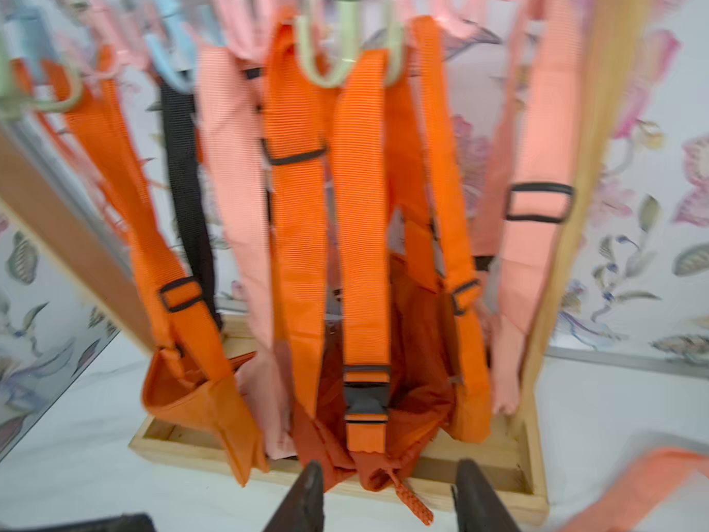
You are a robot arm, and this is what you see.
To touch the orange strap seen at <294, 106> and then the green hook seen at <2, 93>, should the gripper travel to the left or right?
Left
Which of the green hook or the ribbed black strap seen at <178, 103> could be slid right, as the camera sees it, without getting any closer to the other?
The ribbed black strap
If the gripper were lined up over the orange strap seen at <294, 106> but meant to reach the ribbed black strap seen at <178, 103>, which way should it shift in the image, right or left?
Left
